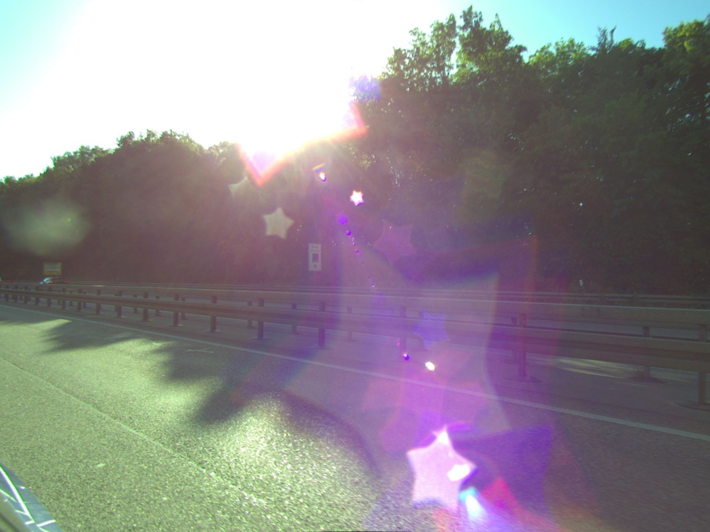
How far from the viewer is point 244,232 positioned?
3902cm

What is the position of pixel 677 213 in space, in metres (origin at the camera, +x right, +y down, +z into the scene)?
(13.39, -2.11, 18.20)

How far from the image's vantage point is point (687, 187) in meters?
18.4

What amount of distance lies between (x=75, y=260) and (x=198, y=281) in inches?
1545

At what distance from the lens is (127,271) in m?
54.7

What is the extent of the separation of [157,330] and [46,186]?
267 feet

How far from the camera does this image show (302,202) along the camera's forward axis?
33.9 meters

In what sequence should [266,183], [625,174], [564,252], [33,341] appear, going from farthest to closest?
1. [266,183]
2. [564,252]
3. [625,174]
4. [33,341]

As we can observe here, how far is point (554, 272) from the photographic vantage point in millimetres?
22550

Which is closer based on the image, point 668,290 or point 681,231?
point 668,290

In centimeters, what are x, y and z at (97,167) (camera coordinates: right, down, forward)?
(-3447, -1278, 5971)

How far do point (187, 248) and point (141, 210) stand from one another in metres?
6.18

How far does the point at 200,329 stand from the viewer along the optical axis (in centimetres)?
1222

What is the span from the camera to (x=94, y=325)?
500 inches

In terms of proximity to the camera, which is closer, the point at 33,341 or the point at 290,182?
the point at 33,341

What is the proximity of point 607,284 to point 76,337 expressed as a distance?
68.8 feet

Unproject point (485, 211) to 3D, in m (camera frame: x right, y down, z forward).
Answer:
(7.24, -2.94, 24.44)

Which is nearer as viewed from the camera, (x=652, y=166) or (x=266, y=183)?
(x=652, y=166)

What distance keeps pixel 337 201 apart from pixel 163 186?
21.3m

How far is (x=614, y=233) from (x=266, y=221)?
83.4 feet

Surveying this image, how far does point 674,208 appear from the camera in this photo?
17429 millimetres

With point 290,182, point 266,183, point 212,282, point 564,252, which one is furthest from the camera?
point 212,282

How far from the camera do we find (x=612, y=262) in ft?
64.9
